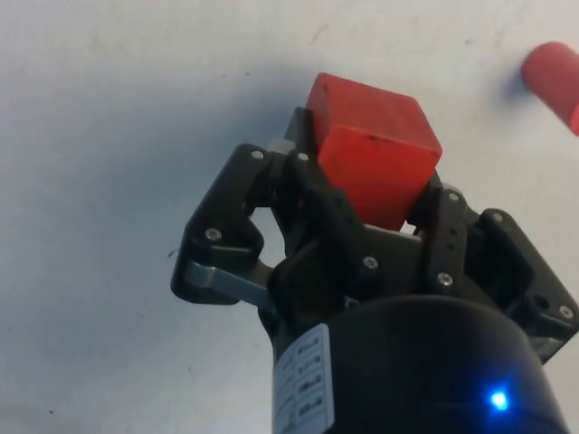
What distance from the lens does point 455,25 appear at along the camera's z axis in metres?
0.29

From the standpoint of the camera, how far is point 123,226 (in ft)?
1.19

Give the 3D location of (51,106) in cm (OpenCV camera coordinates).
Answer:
(-13.3, -6.7, 30.8)

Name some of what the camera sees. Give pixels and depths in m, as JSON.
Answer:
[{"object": "red cylinder", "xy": [555, 80], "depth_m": 0.287}, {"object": "red cube", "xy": [372, 147], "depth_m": 0.192}]

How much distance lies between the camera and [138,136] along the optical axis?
0.32 m

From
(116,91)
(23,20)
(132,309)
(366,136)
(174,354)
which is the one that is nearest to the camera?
(366,136)

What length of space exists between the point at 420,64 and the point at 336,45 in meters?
0.05

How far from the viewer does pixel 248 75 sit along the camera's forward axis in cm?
30.4

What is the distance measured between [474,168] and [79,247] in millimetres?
264

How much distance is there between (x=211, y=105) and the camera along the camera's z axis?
1.027 ft

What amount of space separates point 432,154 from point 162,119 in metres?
0.18

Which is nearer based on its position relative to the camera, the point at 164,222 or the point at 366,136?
the point at 366,136

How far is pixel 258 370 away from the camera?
0.46m

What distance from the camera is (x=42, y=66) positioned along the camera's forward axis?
11.57 inches

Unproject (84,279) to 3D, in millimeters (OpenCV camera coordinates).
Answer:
(-145, 37, 389)

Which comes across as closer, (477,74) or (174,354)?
(477,74)

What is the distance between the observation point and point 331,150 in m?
0.19

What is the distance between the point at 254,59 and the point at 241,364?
26.1 cm
